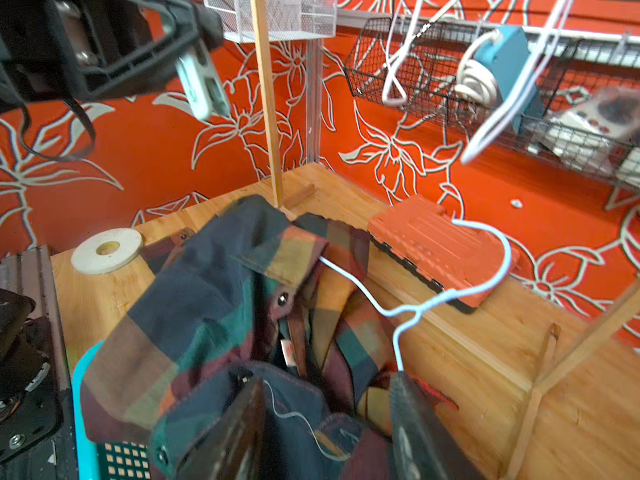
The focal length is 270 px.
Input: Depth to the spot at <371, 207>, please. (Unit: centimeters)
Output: 73 centimeters from the camera.
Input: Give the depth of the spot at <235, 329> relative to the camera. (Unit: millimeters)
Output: Depth: 268 millimeters.
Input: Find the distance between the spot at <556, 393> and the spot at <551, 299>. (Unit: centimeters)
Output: About 24 centimeters.
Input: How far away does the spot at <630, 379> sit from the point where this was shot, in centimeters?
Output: It's 37 centimeters away.
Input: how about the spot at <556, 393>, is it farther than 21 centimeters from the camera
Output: Yes
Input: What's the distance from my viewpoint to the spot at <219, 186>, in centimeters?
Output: Around 84 centimeters.
